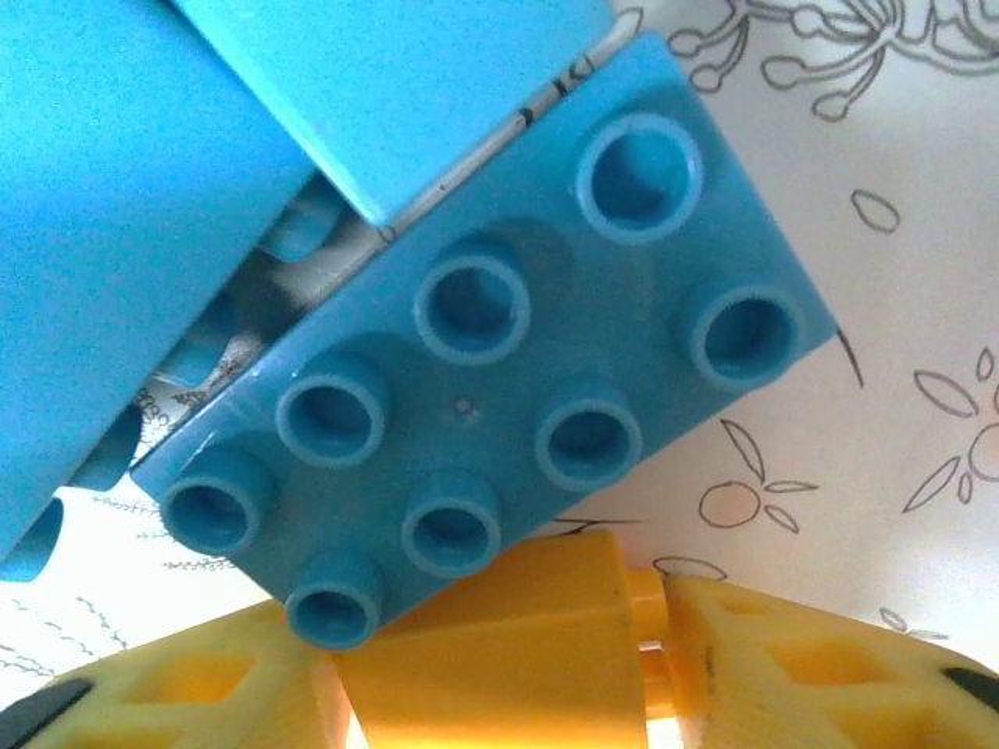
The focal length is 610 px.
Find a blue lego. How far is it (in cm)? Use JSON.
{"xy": [604, 287], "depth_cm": 5.1}
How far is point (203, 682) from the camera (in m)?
0.071
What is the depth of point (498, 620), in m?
0.072
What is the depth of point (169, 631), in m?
0.094
